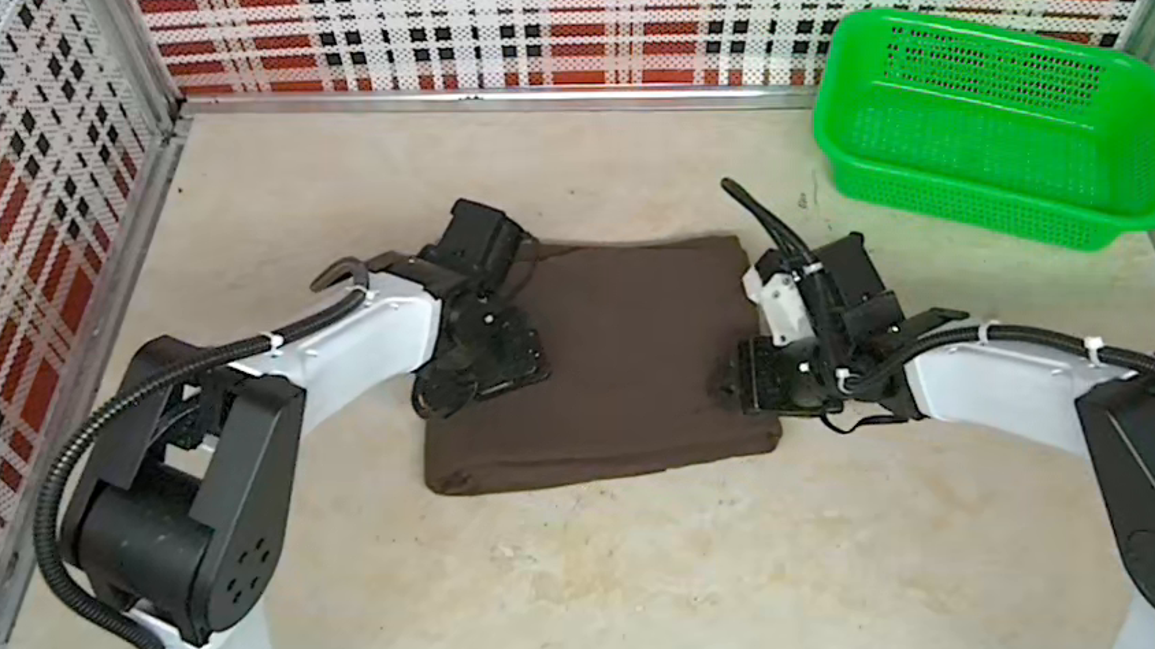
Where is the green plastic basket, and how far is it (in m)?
(1043, 136), 1.195 m
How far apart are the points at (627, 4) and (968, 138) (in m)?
0.438
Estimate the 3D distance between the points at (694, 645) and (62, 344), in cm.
72.2
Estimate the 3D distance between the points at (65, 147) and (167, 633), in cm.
71.7
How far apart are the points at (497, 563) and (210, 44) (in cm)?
73.0
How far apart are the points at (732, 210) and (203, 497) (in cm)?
47.0
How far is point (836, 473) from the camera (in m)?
0.930
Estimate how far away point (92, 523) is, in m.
0.499
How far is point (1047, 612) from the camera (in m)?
0.858
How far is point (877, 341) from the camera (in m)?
0.714
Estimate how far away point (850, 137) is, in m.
1.205
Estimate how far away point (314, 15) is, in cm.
120.9
